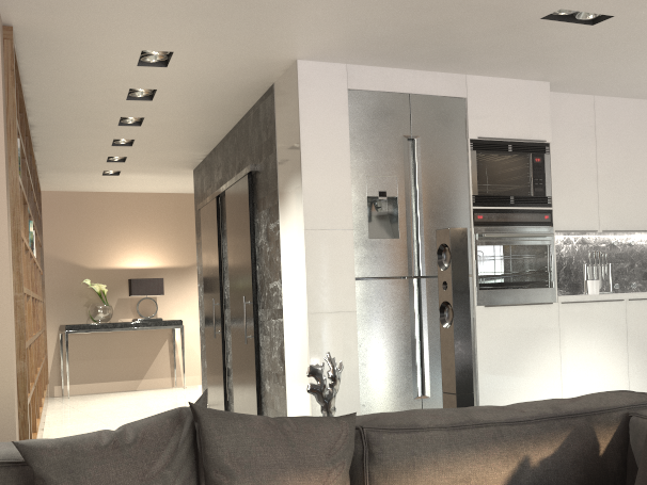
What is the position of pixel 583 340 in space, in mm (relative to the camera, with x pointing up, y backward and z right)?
(-693, -6531, 1839)

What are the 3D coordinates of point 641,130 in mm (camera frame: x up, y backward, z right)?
(868, -7211, 2459)

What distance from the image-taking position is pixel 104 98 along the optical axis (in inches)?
264

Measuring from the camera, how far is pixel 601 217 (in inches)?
275

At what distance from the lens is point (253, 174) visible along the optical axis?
712cm

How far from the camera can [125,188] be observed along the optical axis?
11.6 meters

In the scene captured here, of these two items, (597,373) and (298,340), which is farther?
(597,373)

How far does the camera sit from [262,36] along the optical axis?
17.3ft

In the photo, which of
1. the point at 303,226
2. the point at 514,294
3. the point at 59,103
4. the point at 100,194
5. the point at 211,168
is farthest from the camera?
the point at 100,194

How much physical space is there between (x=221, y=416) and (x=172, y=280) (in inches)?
396

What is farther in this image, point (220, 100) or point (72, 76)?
point (220, 100)

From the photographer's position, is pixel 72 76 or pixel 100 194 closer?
pixel 72 76

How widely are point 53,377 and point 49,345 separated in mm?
393

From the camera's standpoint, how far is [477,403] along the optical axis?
20.2 ft

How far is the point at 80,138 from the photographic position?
8.18 meters

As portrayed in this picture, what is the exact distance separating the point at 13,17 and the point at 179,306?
763 cm

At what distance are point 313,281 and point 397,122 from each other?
1.19m

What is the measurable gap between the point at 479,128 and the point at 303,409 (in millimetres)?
2205

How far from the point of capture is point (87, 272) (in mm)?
11756

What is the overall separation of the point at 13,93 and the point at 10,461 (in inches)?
118

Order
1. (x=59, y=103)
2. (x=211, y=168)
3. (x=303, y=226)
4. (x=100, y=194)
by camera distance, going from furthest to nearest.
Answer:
(x=100, y=194) > (x=211, y=168) > (x=59, y=103) > (x=303, y=226)

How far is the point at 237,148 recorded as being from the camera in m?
7.73

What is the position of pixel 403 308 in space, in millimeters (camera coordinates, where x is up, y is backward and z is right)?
(-422, -5948, 507)
